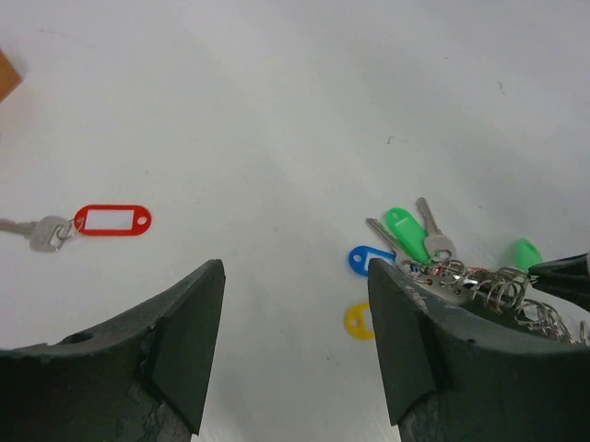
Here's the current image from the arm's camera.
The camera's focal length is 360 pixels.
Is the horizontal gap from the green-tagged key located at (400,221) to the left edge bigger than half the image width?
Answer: yes
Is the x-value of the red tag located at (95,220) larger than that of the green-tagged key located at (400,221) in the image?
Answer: no
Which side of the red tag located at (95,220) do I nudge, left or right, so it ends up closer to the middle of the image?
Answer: left
